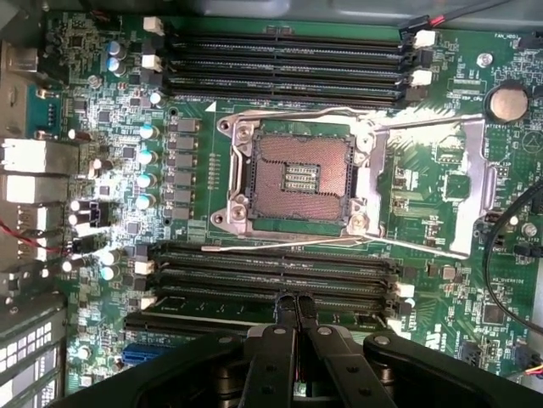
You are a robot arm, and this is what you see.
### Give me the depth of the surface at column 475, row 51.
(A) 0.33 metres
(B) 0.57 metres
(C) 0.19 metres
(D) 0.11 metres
C

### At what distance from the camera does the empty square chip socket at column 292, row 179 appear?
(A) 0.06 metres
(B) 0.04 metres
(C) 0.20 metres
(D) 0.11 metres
C

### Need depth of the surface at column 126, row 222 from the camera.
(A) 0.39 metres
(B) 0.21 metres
B

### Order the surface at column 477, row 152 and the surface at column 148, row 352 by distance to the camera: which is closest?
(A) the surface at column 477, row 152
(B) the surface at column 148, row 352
A

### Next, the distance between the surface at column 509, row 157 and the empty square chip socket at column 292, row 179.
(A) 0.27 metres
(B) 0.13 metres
B

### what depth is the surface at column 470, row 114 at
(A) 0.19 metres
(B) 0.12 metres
A

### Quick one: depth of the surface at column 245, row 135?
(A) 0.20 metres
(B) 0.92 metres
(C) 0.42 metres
A

